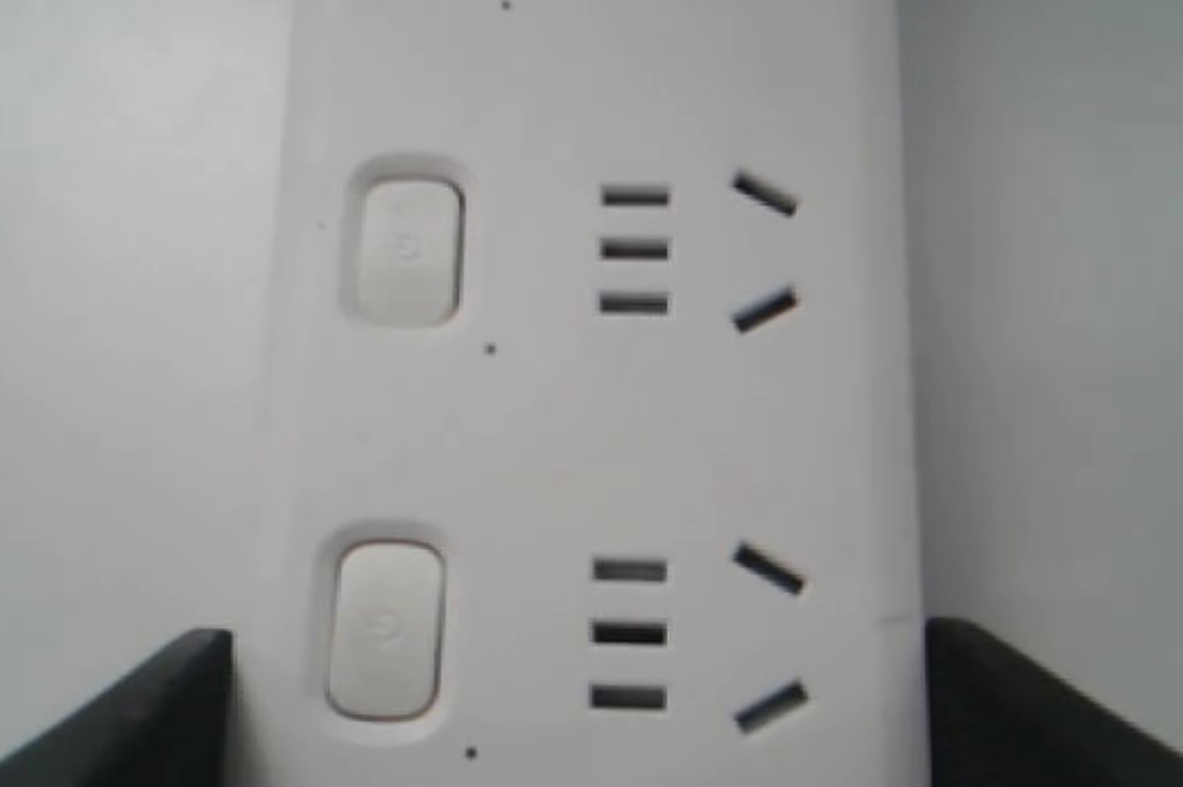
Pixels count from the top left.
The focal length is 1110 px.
I'm curious how wide the end switch is. Answer in millimetres. Answer in a sentence.

A gripper closing on the end switch needs an opening of about 10 millimeters.

how long is the thing, the end switch
Answer in millimetres. Answer in a sentence.

The estimated length of the end switch is 16 millimeters.

Guess how far the end switch is from the lens. Answer in millimetres. Answer in a sentence.

In camera coordinates, the end switch has a depth of 102 millimeters.

